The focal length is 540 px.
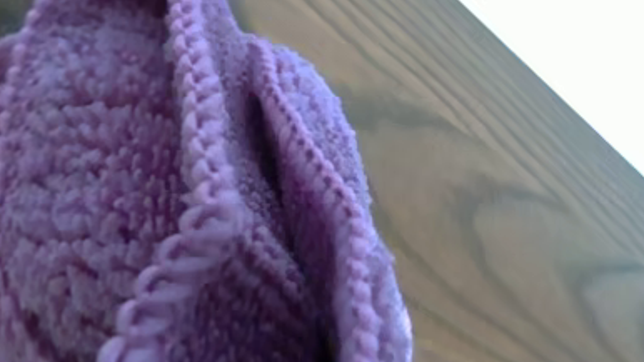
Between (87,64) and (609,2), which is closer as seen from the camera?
(87,64)

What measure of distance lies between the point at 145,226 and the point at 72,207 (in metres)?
0.014

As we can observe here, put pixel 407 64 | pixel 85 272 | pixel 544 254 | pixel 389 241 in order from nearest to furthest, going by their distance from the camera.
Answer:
pixel 85 272
pixel 389 241
pixel 407 64
pixel 544 254

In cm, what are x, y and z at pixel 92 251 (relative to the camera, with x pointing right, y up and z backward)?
(-4.0, -1.2, -9.1)

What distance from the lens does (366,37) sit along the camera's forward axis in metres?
0.228

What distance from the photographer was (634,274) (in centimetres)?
38.0

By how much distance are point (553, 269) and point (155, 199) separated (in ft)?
0.876

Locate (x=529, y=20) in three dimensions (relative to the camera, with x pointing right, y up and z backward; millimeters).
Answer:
(108, 84, -295)

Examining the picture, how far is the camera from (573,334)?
12.37 inches

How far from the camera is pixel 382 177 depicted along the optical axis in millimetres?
225

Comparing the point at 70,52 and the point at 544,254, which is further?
the point at 544,254

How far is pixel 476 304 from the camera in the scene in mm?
258

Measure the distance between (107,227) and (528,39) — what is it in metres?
0.274

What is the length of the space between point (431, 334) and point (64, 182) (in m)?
0.179

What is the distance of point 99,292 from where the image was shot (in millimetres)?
90

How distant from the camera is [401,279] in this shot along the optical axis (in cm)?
22.5

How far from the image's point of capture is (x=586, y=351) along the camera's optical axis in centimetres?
32.4

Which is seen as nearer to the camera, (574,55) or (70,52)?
(70,52)

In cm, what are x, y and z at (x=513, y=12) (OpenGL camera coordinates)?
(9.8, 8.7, -29.0)

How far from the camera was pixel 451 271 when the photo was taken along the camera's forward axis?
0.248 meters

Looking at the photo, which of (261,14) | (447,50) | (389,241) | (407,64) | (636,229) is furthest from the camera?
(636,229)

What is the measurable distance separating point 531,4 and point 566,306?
165 millimetres

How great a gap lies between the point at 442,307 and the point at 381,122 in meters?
0.085
